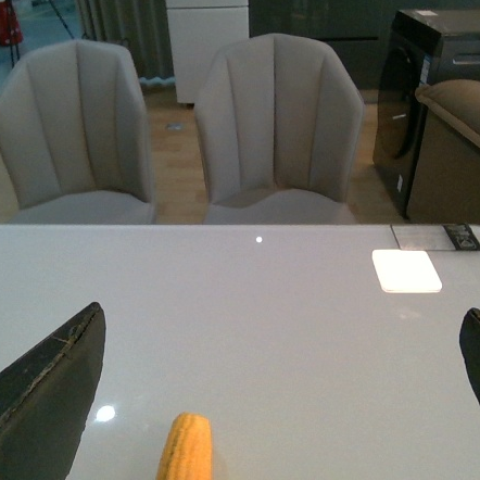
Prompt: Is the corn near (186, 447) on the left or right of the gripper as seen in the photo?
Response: left

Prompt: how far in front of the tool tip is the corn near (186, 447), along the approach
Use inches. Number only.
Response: 5.8

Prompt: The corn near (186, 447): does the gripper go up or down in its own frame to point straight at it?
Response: down

